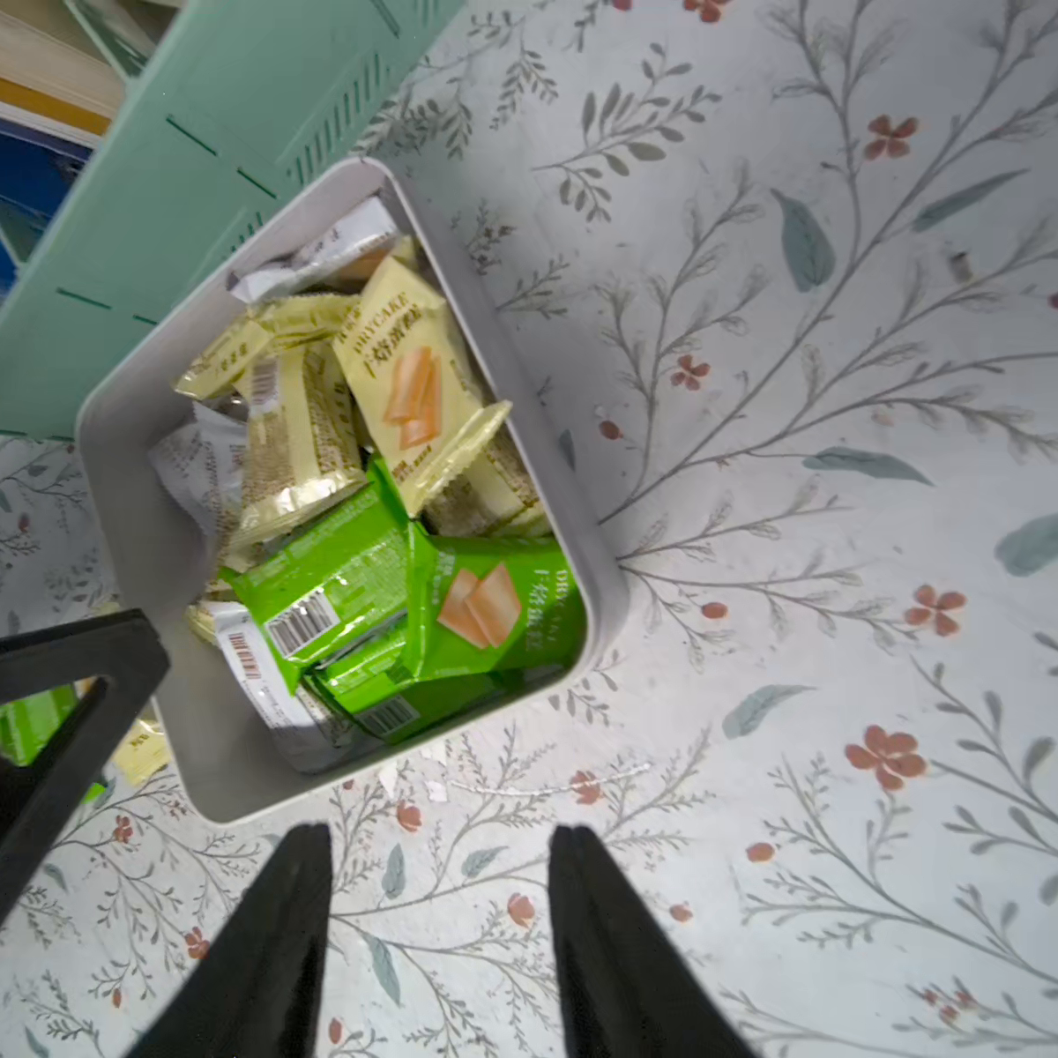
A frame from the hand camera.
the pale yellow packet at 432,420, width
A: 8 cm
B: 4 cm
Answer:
B: 4 cm
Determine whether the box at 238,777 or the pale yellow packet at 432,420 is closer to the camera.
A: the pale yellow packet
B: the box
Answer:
A: the pale yellow packet
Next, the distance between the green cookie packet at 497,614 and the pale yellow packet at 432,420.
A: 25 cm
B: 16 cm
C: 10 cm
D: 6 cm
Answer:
D: 6 cm
